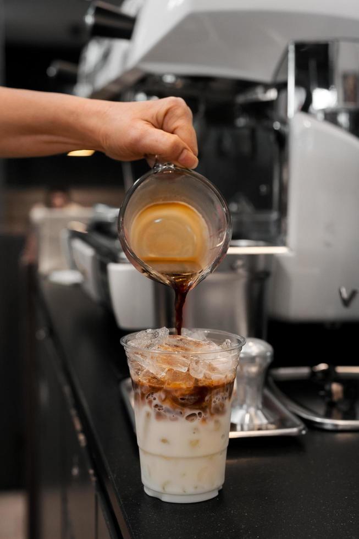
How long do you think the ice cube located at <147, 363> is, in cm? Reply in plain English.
I make the ice cube located at <147, 363> about 3.2 cm.
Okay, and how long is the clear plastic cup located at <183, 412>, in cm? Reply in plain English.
Maybe 12.9 cm.
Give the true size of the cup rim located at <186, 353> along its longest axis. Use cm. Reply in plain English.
Probably 9.4 cm.
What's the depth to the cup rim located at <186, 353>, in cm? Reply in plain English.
The depth is 73.7 cm.
